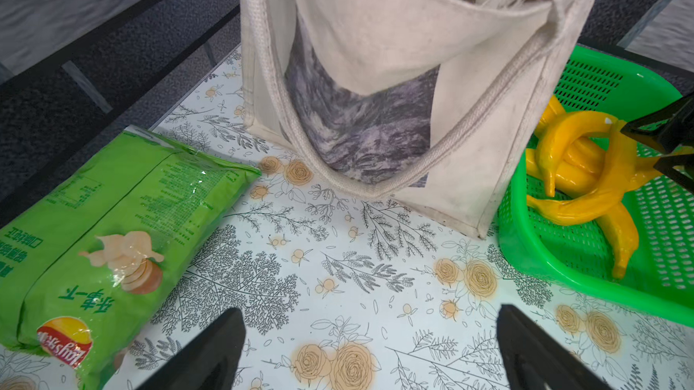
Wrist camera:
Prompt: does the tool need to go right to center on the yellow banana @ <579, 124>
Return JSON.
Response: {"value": true}

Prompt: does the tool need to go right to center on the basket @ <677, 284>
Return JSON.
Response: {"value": true}

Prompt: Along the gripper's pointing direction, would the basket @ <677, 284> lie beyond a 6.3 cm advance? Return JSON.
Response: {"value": true}

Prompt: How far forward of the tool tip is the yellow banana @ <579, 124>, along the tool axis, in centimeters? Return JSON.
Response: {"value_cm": 29}

